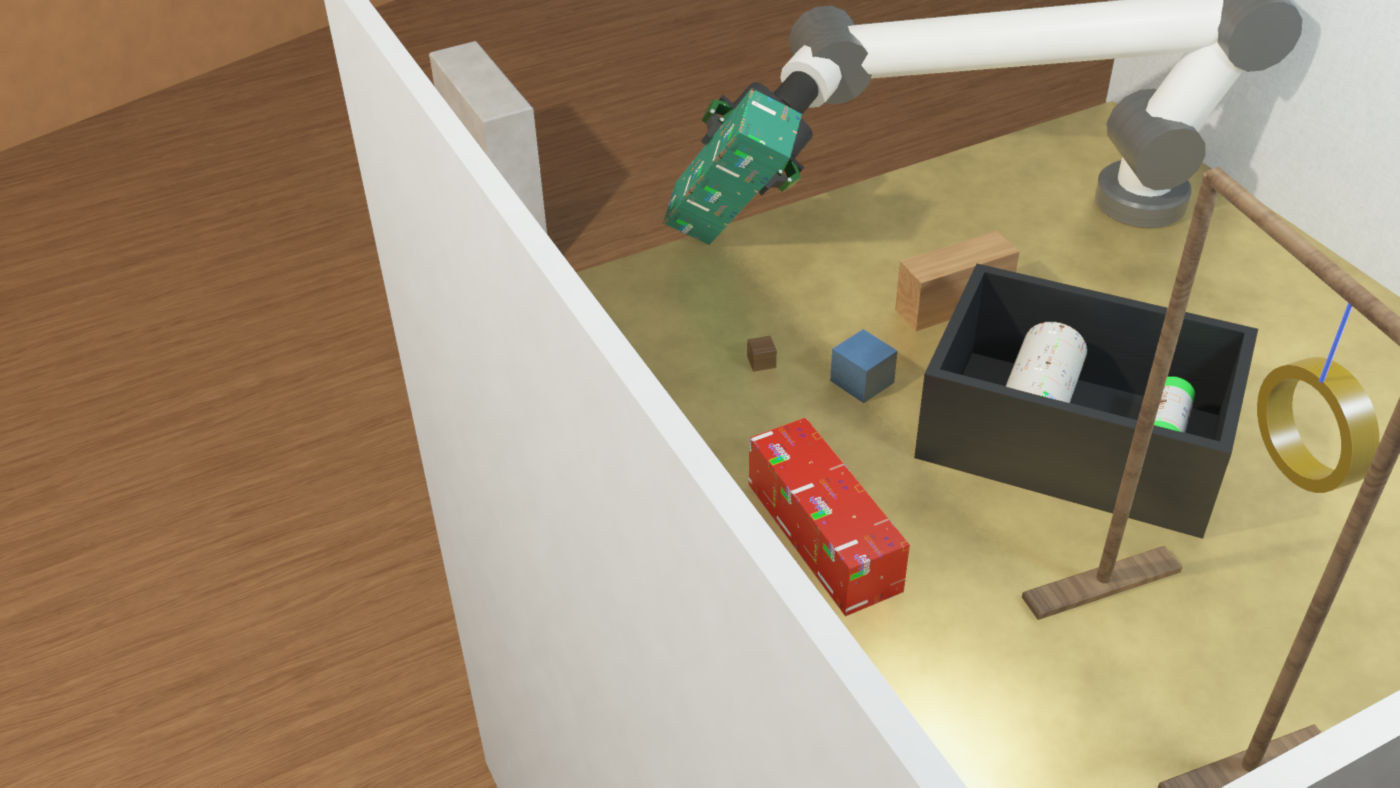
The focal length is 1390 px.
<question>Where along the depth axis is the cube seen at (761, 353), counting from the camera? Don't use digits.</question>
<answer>one hundred fifty-eight centimetres</answer>
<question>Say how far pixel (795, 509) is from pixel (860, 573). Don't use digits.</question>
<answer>ten centimetres</answer>
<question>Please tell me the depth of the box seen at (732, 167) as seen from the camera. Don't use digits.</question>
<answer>one hundred sixty-two centimetres</answer>
